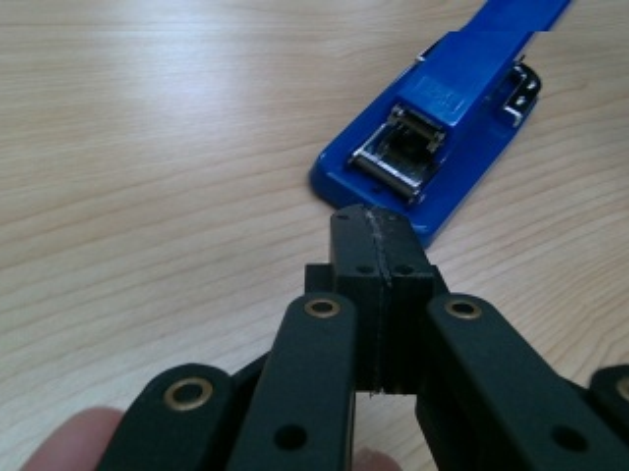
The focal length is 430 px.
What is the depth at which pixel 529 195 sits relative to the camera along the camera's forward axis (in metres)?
0.17

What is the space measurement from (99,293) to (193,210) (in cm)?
3.7

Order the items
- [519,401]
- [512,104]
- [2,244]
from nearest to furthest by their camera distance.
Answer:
[519,401] → [2,244] → [512,104]

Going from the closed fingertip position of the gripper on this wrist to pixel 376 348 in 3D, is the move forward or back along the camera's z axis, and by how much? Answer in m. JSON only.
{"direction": "back", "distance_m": 0.037}

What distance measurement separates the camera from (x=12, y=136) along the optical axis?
13.9cm

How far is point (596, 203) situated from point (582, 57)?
132 mm

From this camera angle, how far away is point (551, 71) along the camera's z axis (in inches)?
9.40

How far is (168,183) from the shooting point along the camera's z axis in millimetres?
141

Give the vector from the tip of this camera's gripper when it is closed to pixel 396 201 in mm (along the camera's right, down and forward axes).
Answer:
(15, -18, 29)

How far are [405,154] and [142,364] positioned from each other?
0.334 ft

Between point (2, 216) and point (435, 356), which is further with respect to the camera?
point (2, 216)

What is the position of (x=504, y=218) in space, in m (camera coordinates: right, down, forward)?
(0.073, -0.006, 0.161)

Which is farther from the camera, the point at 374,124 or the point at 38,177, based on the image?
the point at 374,124

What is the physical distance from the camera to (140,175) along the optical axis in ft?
0.46

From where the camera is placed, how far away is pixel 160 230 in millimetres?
129

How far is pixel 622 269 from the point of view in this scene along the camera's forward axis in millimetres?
158

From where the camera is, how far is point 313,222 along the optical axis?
14.2 cm

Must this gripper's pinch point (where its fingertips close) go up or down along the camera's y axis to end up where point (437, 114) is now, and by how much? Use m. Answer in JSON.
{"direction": "up", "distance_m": 0.043}

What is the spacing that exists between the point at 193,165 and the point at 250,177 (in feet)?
0.07

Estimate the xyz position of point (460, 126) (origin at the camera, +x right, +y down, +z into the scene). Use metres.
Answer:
(0.046, -0.034, 0.133)

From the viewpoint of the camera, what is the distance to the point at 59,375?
10.1 centimetres

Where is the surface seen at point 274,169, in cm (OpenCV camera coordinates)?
(-1.4, -2.4, 15.3)

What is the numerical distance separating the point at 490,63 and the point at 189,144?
0.349ft

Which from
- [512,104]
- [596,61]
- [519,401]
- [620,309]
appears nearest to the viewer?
[519,401]

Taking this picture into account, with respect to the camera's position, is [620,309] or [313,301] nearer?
[313,301]

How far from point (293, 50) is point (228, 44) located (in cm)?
3.0

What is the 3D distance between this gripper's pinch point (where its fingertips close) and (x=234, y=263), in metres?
0.04
